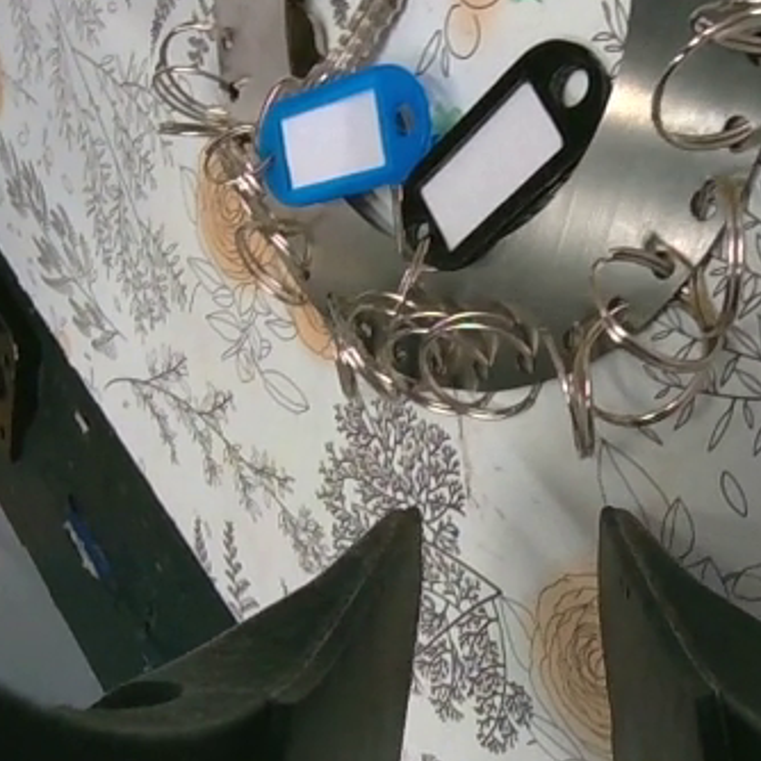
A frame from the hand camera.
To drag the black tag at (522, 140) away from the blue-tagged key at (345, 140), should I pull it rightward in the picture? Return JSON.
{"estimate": "yes"}

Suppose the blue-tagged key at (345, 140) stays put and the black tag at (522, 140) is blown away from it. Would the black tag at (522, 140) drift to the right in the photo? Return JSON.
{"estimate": "yes"}

